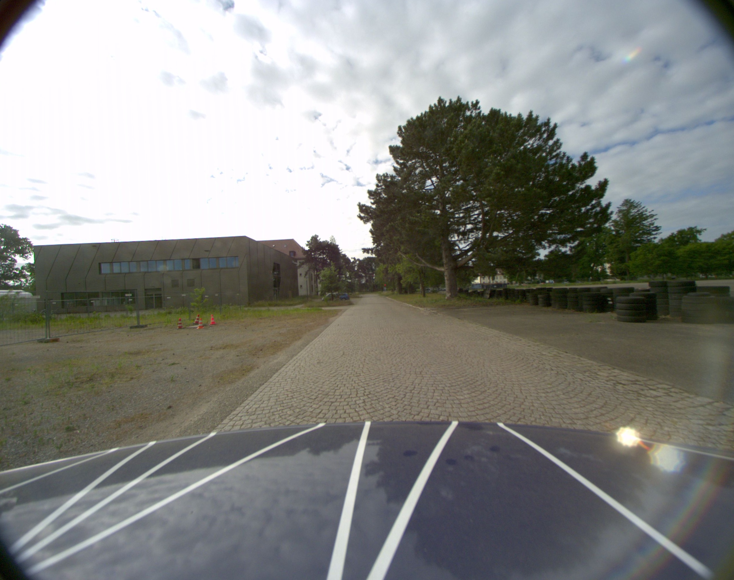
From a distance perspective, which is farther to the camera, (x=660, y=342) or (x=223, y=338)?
(x=223, y=338)

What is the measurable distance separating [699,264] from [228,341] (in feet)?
386

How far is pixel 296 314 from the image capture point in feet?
66.9

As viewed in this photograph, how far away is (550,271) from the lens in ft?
62.7

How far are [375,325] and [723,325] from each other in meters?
11.2

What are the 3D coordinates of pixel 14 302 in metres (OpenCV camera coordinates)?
(-34.59, 0.96, 25.15)

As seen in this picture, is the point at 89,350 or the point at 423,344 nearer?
the point at 423,344

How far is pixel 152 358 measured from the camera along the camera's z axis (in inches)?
288

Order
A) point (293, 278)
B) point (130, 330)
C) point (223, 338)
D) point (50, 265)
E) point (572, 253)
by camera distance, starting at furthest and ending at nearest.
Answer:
point (293, 278)
point (50, 265)
point (572, 253)
point (130, 330)
point (223, 338)

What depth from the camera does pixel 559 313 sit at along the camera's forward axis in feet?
42.3

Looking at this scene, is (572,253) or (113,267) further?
(113,267)

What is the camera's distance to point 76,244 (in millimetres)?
36709

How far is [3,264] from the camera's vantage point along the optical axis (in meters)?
57.9

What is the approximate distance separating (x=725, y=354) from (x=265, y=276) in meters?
45.3

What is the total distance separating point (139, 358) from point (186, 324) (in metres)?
8.08

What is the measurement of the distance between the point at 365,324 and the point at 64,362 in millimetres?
9888

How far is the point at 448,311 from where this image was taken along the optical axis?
1600 centimetres

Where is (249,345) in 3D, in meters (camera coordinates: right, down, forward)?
(-4.00, 1.75, 8.67)

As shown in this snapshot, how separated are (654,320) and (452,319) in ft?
22.9

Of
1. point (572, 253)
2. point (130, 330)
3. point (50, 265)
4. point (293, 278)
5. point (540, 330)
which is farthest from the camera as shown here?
point (293, 278)

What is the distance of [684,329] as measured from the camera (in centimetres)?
756

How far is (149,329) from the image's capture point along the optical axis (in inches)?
529

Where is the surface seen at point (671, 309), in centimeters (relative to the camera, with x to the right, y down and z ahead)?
(1070, 58, 910)
